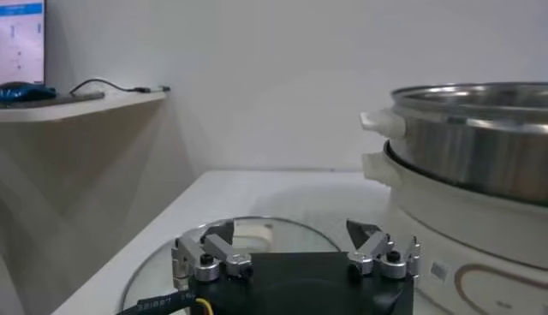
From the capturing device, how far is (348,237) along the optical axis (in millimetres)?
439

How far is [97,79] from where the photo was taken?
726 millimetres

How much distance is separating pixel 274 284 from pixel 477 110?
208 mm

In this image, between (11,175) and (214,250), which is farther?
(11,175)

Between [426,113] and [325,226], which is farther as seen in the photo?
[325,226]

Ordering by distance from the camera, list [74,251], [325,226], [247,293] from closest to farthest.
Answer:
[247,293], [325,226], [74,251]

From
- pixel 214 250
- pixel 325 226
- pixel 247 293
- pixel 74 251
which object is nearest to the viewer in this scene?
pixel 247 293

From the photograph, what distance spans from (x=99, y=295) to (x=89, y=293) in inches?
0.67

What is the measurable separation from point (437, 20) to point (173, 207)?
0.665 metres

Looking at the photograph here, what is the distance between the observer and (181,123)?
0.730m

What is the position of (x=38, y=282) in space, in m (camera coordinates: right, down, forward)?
(-0.840, 0.433, 0.984)

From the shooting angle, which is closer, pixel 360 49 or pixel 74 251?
pixel 360 49

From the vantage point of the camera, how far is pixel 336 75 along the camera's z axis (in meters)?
0.644

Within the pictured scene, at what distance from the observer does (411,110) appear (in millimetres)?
289

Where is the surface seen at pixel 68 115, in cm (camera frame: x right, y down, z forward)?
(-33.9, -7.3, 45.2)

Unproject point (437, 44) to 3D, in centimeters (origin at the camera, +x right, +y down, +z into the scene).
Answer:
(34.2, -24.7, 59.4)

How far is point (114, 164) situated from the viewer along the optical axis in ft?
2.598

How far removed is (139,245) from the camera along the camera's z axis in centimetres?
44.0

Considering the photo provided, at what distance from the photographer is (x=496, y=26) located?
0.569 meters

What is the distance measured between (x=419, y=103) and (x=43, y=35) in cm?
87.2

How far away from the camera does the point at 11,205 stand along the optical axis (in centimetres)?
88.6

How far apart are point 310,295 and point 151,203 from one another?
778 mm

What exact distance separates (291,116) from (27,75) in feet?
2.234
